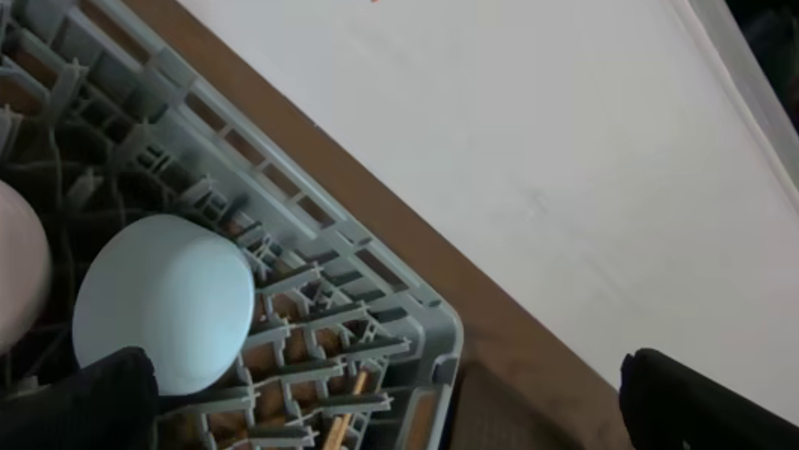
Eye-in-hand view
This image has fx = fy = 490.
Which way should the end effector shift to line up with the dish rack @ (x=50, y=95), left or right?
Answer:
My answer: left.
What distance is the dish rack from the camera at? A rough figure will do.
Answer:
13 inches from the camera.
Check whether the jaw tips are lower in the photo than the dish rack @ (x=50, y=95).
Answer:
Yes.
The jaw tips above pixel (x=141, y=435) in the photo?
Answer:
Yes.
